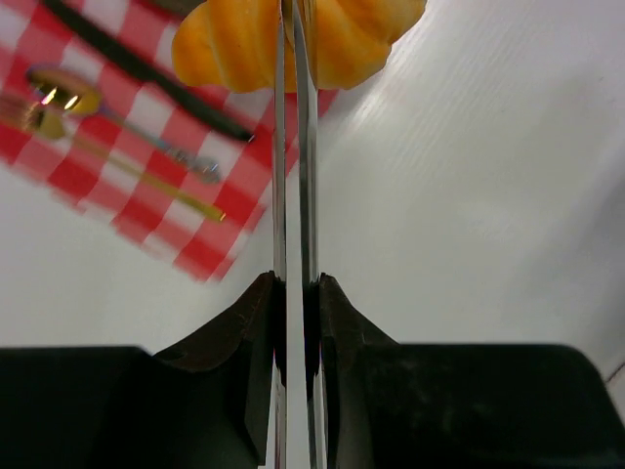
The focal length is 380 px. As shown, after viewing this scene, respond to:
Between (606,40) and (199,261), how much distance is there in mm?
375

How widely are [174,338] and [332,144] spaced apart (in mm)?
237

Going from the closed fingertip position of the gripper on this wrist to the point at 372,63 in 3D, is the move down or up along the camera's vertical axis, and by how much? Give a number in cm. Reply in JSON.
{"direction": "up", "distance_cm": 9.3}

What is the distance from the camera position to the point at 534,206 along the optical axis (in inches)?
12.76

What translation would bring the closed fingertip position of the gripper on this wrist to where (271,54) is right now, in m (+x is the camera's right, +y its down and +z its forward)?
(-0.012, -0.097, 0.016)

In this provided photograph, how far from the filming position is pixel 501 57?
29.7 centimetres

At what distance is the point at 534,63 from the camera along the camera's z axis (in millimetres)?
297

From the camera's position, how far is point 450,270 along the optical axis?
1.118 ft

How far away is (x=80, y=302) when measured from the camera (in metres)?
0.363

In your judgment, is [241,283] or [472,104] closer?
[472,104]

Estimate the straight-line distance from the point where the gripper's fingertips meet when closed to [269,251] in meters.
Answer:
0.197

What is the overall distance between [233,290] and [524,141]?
0.925 feet

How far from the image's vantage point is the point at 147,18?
0.294 metres

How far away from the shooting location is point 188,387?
41mm

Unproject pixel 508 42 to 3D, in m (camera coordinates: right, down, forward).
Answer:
(0.149, -0.150, 0.295)

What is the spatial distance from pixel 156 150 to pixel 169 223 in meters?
0.063

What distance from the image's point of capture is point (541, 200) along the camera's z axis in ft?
1.059

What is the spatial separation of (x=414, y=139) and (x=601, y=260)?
0.652ft

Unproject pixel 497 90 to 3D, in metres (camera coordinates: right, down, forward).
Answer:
(0.145, -0.115, 0.303)

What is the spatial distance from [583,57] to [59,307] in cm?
50.6

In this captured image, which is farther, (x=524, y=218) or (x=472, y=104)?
(x=524, y=218)

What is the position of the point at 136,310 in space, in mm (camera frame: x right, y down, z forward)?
(-171, 72, 362)

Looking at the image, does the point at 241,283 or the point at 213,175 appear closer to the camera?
the point at 213,175

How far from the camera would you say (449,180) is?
1.055ft

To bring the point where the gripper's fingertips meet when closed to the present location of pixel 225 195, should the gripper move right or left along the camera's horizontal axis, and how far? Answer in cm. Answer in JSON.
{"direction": "left", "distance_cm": 7.2}
